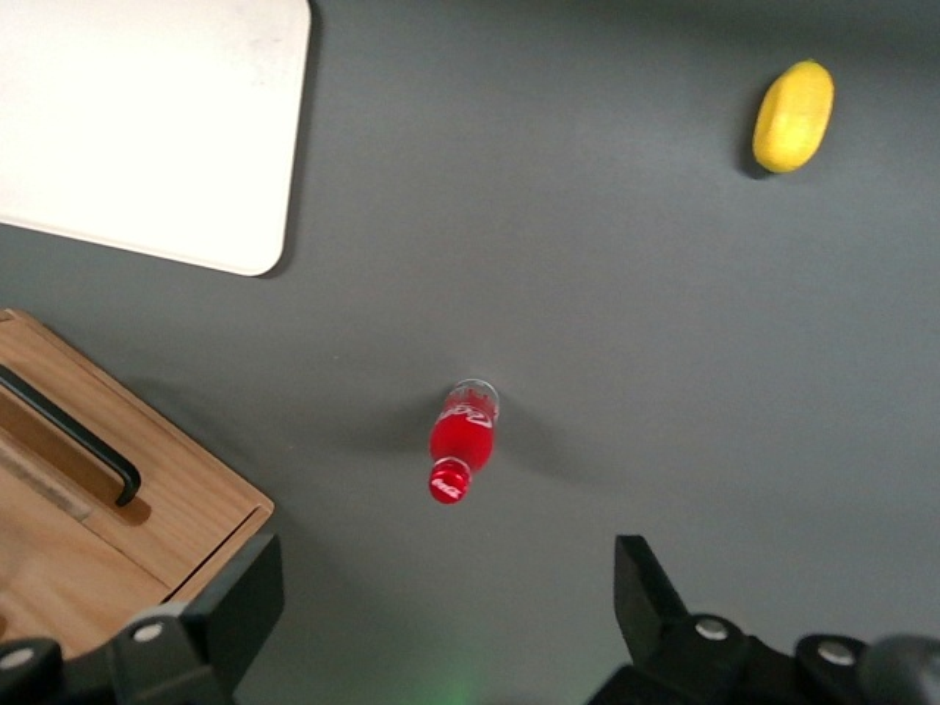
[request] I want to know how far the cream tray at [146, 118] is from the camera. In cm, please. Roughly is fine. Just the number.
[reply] 54
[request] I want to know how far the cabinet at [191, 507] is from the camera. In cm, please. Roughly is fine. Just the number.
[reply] 53
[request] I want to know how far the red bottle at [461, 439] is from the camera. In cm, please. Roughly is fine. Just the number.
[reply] 45
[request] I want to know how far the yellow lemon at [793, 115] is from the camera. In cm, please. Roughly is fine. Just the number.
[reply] 46
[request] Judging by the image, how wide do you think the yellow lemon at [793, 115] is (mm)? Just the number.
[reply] 56
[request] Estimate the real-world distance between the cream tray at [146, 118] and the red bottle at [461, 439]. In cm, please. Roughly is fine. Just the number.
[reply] 43
